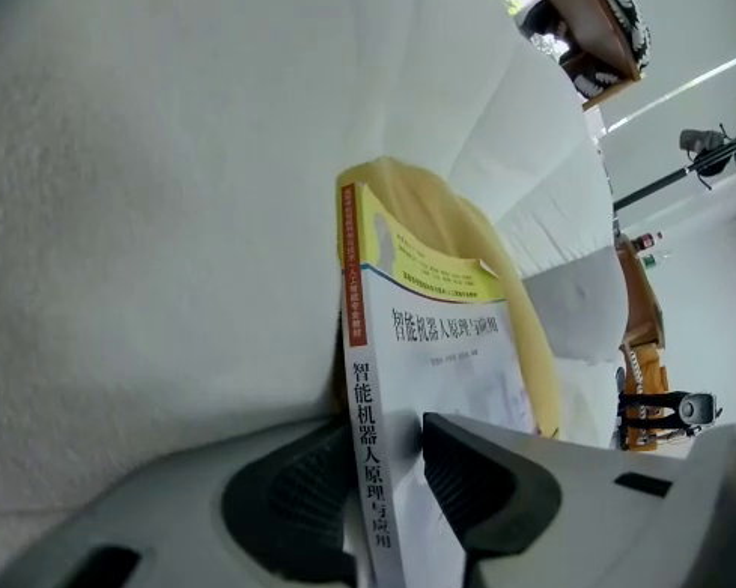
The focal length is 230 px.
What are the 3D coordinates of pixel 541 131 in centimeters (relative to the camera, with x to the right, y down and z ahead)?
(29.1, -29.1, 28.3)

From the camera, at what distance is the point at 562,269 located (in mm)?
359

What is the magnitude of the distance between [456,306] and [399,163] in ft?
0.533

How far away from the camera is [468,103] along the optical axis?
239mm

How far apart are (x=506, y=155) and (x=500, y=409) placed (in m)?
0.374

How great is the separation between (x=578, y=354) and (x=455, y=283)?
387 millimetres

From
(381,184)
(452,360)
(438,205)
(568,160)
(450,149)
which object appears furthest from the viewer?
(568,160)

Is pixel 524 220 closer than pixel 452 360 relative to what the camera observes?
No

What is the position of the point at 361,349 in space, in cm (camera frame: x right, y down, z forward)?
(-0.3, 2.6, 10.6)

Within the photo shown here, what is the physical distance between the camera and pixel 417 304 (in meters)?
0.134

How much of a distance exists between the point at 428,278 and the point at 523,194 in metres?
0.350

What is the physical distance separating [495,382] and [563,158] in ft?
1.508

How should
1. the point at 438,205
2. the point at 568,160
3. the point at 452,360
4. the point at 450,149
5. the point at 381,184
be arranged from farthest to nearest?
the point at 568,160, the point at 450,149, the point at 438,205, the point at 381,184, the point at 452,360

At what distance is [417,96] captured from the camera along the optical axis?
20.1cm

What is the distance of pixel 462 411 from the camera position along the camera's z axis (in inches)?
5.21

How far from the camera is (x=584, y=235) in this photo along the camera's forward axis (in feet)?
1.128

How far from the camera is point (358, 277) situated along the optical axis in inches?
3.79

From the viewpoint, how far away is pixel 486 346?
0.175m

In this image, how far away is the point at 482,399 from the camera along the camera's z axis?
0.148 m

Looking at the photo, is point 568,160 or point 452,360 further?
point 568,160

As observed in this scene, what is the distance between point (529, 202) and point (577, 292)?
204mm

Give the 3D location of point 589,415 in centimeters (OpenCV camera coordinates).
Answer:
(34.5, 19.1, 23.2)

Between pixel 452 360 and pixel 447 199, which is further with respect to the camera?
pixel 447 199
